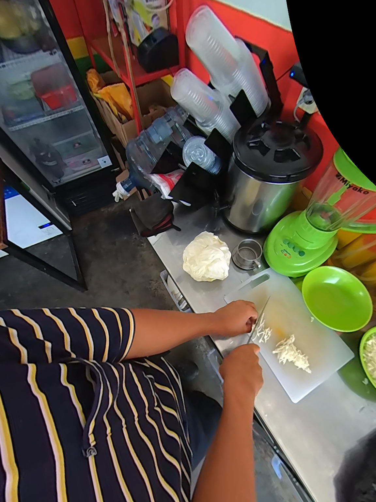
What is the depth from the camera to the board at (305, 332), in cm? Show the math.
Edges: (248, 278), (326, 380)
True size parallel to the image plane ~ 35.9 cm
Size in the image = sqrt((326 - 248)**2 + (380 - 278)**2) = 128 px
Focal length ~ 200 px
Distance from the camera = focal length * true size / size in the image = 200 * 35.9 / 128 = 56.1 cm
